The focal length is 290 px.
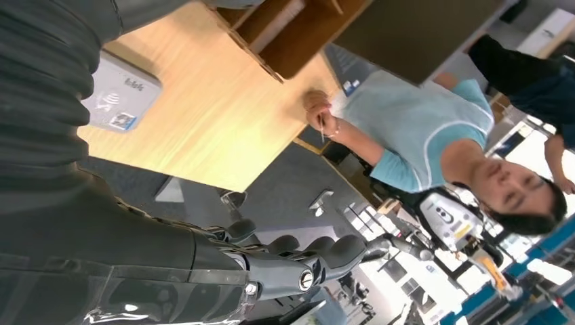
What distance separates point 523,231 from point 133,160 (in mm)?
926

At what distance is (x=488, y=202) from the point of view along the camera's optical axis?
78.7 cm

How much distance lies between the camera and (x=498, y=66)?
72.79 inches

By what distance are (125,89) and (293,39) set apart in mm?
207

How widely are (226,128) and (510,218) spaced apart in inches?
30.25

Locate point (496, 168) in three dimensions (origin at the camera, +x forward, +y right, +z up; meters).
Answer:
(0.774, 0.560, -0.007)

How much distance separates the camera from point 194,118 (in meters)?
0.476

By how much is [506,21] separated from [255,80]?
3.056 meters

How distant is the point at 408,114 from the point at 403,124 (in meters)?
0.035

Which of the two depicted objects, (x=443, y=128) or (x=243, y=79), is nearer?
(x=243, y=79)

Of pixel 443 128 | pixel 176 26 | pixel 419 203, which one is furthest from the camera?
pixel 419 203

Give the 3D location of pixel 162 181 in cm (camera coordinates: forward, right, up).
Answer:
(172.1, -73.3, -9.1)

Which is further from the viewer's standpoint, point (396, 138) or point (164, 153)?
point (396, 138)

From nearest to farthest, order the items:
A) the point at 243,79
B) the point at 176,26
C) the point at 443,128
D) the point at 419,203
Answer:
1. the point at 176,26
2. the point at 243,79
3. the point at 443,128
4. the point at 419,203

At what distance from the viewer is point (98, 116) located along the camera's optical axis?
0.337 meters

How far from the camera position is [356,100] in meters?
1.017

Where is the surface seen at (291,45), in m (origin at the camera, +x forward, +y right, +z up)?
(0.351, 0.006, 0.147)

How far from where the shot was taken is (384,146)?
0.964 m

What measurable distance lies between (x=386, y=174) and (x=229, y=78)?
65.4 centimetres

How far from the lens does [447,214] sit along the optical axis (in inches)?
78.96

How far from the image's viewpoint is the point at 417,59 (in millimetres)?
349

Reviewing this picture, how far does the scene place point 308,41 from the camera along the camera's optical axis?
33.9 centimetres

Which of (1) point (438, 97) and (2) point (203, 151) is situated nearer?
(2) point (203, 151)
